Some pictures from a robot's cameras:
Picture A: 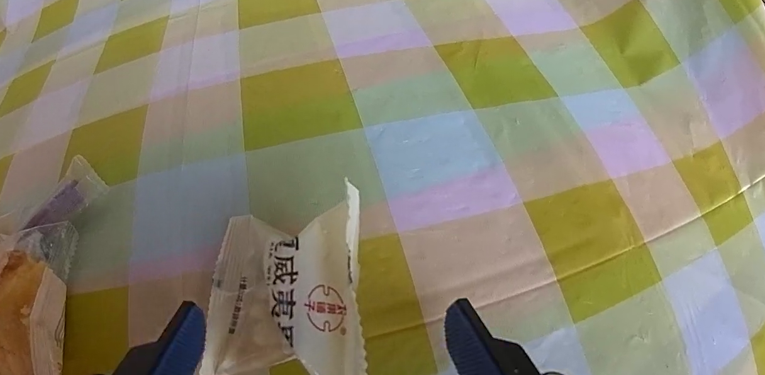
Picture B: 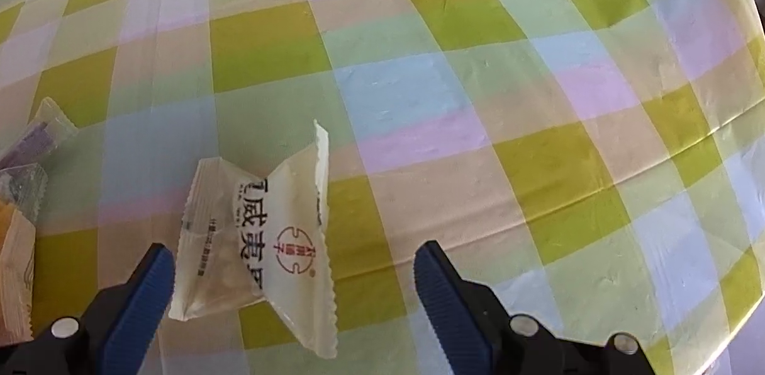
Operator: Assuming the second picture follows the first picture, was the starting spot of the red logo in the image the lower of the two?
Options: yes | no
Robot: yes
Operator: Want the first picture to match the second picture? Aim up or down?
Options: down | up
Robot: down
